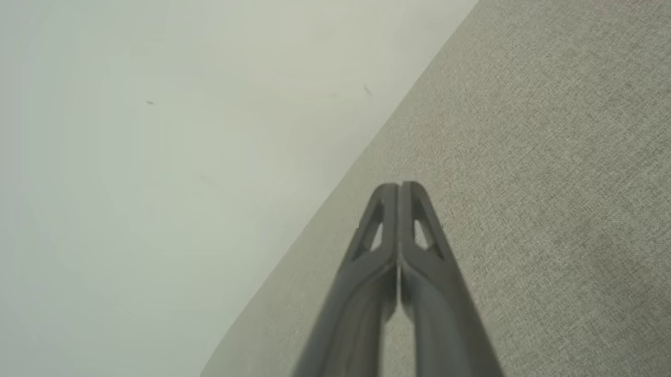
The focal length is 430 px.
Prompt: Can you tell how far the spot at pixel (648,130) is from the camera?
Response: 16.8 centimeters

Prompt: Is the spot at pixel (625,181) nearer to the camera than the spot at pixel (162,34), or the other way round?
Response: the spot at pixel (625,181)

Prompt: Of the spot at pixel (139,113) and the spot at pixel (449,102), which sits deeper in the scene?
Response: the spot at pixel (139,113)

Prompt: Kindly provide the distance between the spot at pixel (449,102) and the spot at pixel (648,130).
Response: 21.4 centimeters

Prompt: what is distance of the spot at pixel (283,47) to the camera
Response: 60.3 centimeters

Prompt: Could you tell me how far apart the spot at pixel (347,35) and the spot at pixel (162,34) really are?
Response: 24.3 centimeters

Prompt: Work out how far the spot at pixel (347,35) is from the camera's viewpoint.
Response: 58.8 centimeters

